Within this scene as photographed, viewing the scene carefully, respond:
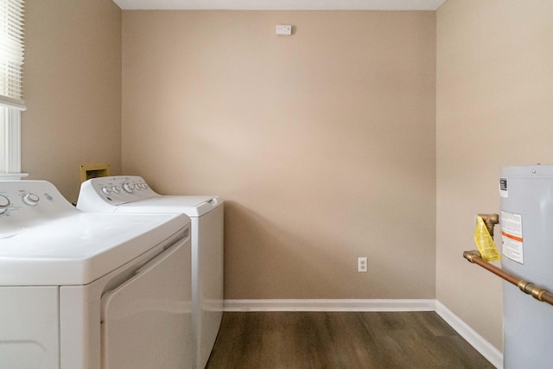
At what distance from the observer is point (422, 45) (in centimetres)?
220

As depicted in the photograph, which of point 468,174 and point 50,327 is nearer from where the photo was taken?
point 50,327

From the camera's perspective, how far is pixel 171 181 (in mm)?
2229

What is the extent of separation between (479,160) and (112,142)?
259 centimetres

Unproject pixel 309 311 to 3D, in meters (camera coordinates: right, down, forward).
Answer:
(0.27, 1.02, 2.19)

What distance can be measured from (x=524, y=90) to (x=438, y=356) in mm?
1581

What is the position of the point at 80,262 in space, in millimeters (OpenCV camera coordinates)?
(-419, 167, 586)

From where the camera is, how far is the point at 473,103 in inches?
70.2

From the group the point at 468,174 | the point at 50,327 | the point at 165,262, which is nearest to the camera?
the point at 50,327

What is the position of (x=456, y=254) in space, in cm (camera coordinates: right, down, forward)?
(129, 50, 196)

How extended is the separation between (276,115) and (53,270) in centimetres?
186

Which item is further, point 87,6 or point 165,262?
point 87,6

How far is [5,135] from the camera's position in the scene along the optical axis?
51.1 inches

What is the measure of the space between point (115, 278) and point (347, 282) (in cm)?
188

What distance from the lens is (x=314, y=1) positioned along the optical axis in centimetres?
207

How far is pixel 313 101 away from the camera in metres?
2.21

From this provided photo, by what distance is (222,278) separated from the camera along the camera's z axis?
6.89ft

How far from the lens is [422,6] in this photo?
215 cm

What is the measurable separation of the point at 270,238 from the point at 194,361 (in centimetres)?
102

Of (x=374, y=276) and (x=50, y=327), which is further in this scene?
(x=374, y=276)

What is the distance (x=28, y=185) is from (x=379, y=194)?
217 cm

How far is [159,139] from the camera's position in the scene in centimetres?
224

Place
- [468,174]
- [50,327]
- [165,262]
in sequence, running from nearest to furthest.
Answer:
1. [50,327]
2. [165,262]
3. [468,174]
